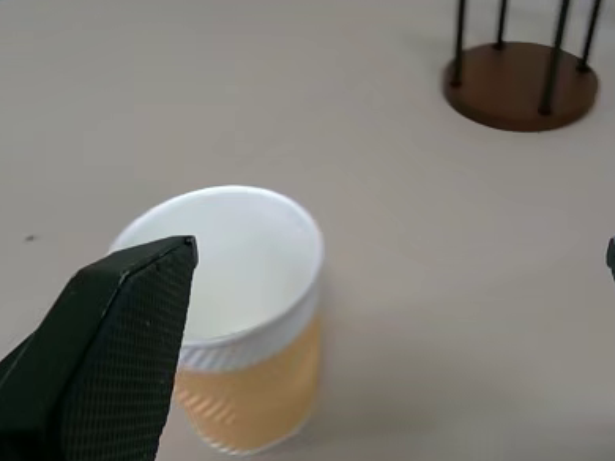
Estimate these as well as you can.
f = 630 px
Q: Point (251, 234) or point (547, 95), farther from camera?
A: point (547, 95)
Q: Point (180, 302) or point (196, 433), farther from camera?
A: point (196, 433)
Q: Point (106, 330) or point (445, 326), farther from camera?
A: point (445, 326)
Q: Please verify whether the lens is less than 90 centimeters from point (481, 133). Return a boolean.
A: true
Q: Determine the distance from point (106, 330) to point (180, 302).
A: 2.8 centimeters
